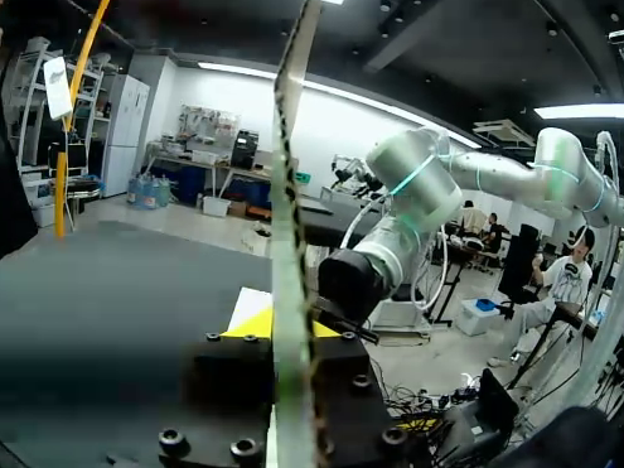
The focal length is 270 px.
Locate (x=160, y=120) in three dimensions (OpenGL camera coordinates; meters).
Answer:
(-2.738, 2.064, -3.981)

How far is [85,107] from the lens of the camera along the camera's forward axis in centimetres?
223.7

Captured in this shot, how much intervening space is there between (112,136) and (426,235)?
4077 mm

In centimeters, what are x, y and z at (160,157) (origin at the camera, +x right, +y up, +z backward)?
(-255.9, 129.3, -387.4)

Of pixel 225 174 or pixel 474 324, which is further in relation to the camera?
pixel 225 174

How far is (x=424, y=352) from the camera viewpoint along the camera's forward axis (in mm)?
1703

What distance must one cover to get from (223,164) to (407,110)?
3.555m

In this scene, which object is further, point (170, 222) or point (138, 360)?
point (170, 222)

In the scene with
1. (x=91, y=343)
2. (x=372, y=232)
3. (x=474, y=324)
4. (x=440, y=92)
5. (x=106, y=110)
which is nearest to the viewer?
(x=91, y=343)

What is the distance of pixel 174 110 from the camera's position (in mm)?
4052

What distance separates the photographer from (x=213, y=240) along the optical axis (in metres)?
2.882

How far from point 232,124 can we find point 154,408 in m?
4.749

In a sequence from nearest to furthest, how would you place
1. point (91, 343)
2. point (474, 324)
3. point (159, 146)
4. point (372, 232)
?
point (91, 343) < point (372, 232) < point (474, 324) < point (159, 146)

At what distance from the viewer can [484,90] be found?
11.710 ft

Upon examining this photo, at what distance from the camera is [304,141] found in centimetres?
446.4

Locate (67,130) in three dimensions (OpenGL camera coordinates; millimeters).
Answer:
(-867, 358, -594)

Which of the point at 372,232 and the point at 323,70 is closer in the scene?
the point at 372,232

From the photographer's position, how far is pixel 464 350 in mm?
1781

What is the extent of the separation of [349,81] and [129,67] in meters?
4.157

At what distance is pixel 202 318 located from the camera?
0.378 meters

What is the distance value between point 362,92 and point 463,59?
6.487ft

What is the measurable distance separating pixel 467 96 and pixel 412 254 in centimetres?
548.2

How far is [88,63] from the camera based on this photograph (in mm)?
1952
